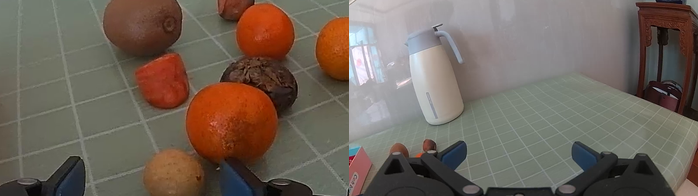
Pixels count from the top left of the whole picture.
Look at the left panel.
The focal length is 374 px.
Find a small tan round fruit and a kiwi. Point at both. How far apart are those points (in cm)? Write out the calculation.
Small tan round fruit: at (175, 177), depth ≈ 14.9 cm
Kiwi: at (143, 21), depth ≈ 23.6 cm
Gap across the image ≈ 7.8 cm
Depth gap = 23.6 − 14.9 = 8.7 cm
Distance = √(gap across the image² + depth gap²) = √(7.8² + 8.7²) = 11.7 cm
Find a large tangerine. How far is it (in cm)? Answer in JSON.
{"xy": [231, 122], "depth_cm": 15.1}
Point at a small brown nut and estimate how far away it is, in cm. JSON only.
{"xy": [234, 0], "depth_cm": 27.2}
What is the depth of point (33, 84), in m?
0.25
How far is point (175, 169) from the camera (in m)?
0.15
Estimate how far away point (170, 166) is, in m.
0.15
